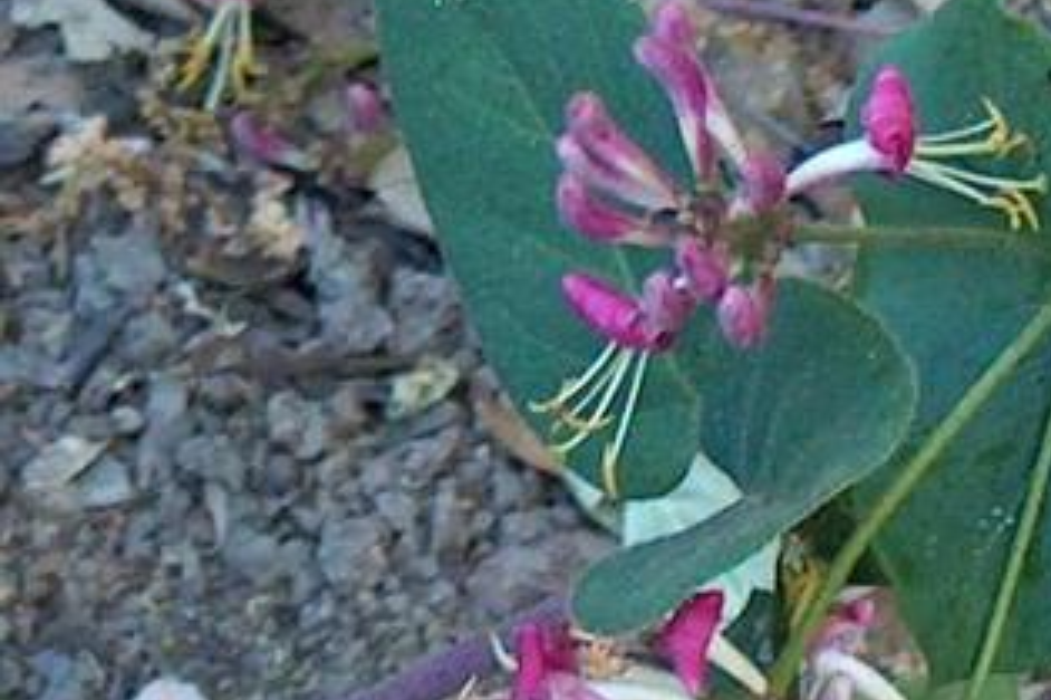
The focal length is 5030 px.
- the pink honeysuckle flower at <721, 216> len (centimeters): 5.5
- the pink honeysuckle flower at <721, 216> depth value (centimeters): 58.4
